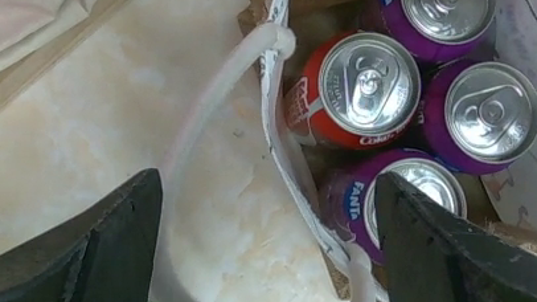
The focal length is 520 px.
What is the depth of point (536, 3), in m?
0.26
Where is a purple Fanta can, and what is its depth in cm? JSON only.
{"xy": [480, 110], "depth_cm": 27.1}
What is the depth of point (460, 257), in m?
0.09
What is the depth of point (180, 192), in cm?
36.8
